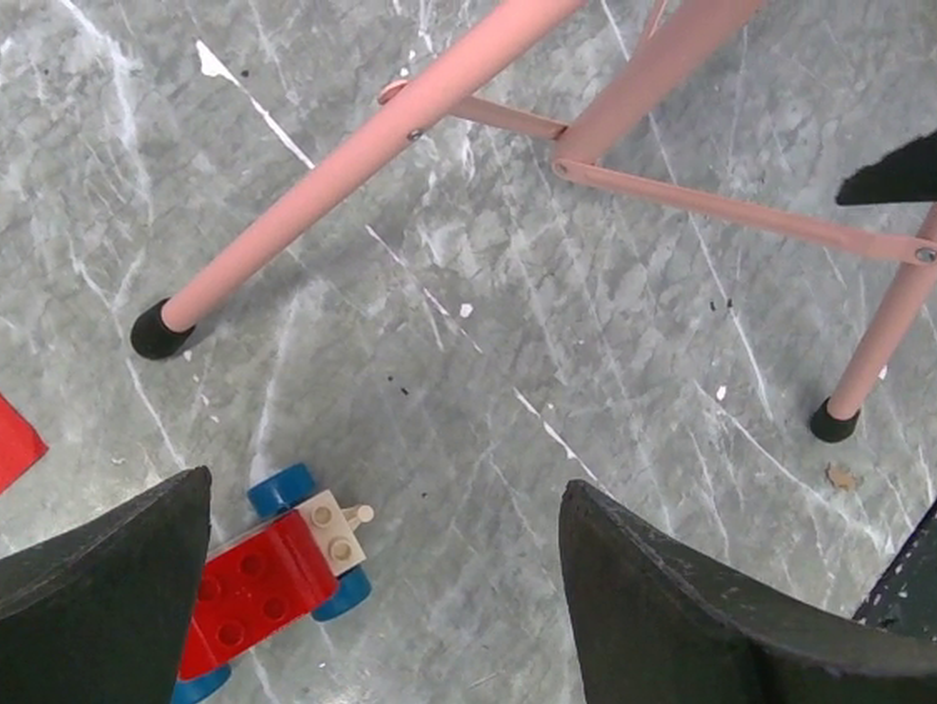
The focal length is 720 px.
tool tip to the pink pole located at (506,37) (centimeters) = 11.4
